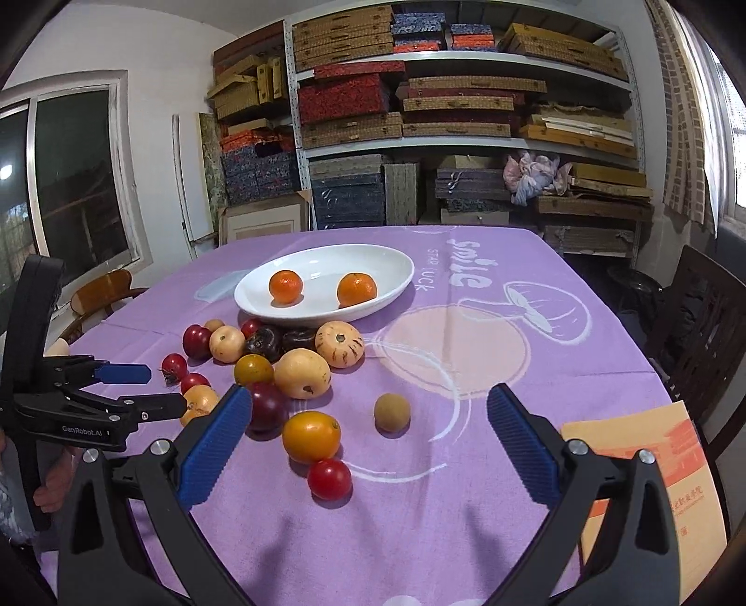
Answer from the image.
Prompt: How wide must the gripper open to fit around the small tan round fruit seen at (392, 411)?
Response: 0.027 m

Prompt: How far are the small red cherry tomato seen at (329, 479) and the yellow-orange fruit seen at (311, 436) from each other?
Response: 0.031 m

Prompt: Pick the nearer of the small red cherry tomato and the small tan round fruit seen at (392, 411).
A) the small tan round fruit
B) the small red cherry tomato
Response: B

